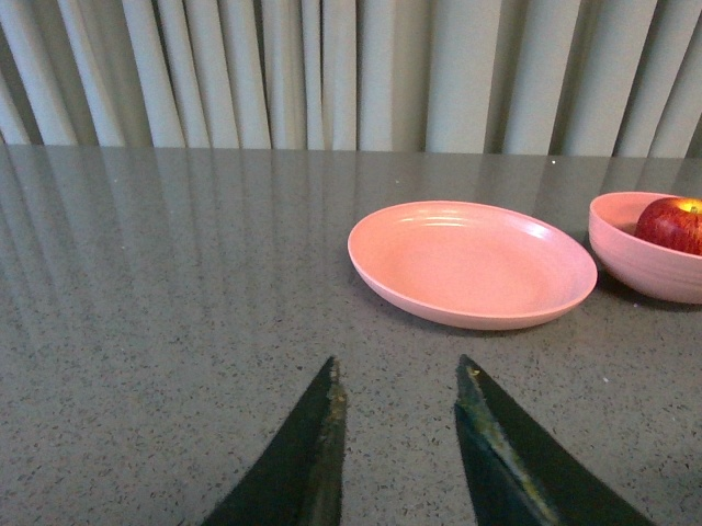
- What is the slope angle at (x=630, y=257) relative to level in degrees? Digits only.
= 73
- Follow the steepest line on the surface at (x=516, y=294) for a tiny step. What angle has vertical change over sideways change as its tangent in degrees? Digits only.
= 2
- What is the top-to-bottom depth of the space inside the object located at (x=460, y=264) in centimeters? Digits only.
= 2.4
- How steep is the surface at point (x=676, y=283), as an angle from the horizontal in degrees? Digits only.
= 65
